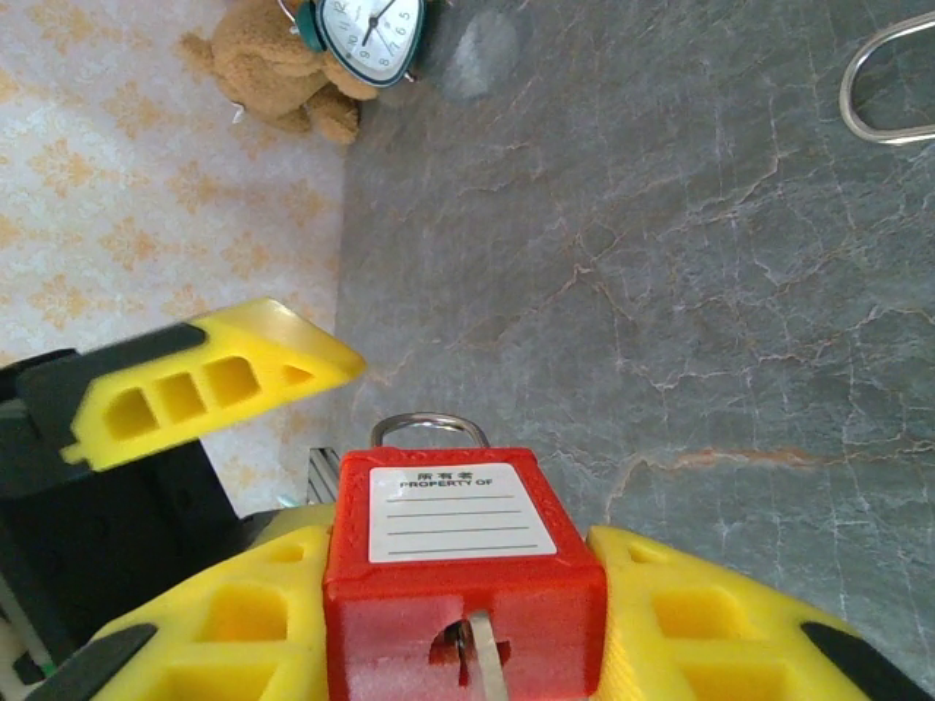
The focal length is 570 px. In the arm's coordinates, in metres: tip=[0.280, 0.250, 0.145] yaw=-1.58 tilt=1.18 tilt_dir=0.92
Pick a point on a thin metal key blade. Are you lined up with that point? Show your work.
Thin metal key blade: pixel (490, 665)
Where the gripper would land, going straight down: (903, 504)
Error right in the image ≈ 0.023 m (measured parallel to the ground, though from here the point appears left of the landing spot)
Error up in the image ≈ -0.007 m
Image right, in the arm's axes = (cos(yaw), sin(yaw)) = (cos(-1.58), sin(-1.58)) = (-0.009, -1.000)
Image up, in the arm's axes = (-sin(yaw), cos(yaw)) = (1.000, -0.009)
Move = error right × image right + error up × image up = 0.023 × (-0.009, -1.000) + (-0.007) × (1.000, -0.009) = (-0.007, -0.023) m
New position = tip + move = (0.280, 0.250) + (-0.007, -0.023) = (0.273, 0.227) m
Length of the move = √((-0.007)² + (-0.023)²) = 0.024 m
Lined up (within 0.02 m)? 0.024 ≥ 0.02, so no
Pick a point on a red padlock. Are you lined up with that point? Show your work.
Red padlock: pixel (460, 548)
Where the gripper would land, going straight down: (903, 504)
Error right in the image ≈ 0.013 m (measured parallel to the ground, though from here the point appears left of the landing spot)
Error up in the image ≈ 0.005 m (measured parallel to the ground, though from here the point appears below the landing spot)
Image right, in the arm's axes = (cos(yaw), sin(yaw)) = (cos(-1.58), sin(-1.58)) = (-0.009, -1.000)
Image up, in the arm's axes = (-sin(yaw), cos(yaw)) = (1.000, -0.009)
Move = error right × image right + error up × image up = 0.013 × (-0.009, -1.000) + 0.005 × (1.000, -0.009) = (0.005, -0.013) m
New position = tip + move = (0.280, 0.250) + (0.005, -0.013) = (0.285, 0.237) m
Length of the move = √(0.005² + (-0.013)²) = 0.014 m
Lined up (within 0.02 m)? 0.014 < 0.02, so yes
